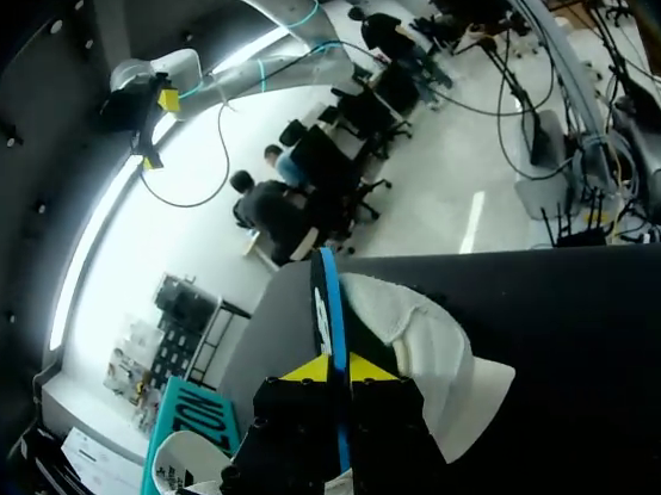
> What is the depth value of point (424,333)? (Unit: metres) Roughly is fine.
0.1 meters
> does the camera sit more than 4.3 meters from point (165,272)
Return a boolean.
False
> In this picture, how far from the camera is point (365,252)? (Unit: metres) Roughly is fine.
2.1 meters
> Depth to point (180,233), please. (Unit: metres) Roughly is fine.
2.6 meters
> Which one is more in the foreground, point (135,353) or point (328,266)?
Point (328,266)
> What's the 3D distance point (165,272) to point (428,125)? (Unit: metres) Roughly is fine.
3.4 meters
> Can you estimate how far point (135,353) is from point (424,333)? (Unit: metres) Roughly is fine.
3.0 meters
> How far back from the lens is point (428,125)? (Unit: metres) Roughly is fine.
2.5 meters
